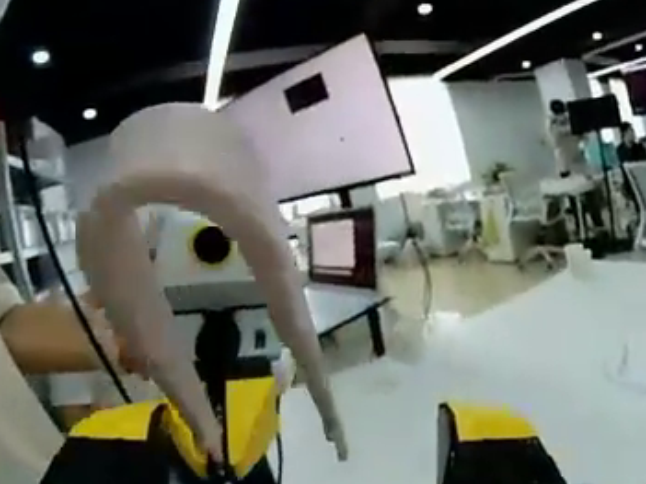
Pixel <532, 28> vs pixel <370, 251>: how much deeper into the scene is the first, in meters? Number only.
2.62
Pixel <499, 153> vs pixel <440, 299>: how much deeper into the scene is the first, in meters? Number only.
1.86
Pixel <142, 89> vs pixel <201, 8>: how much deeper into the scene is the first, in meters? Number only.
0.94
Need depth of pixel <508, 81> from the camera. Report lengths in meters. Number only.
5.21
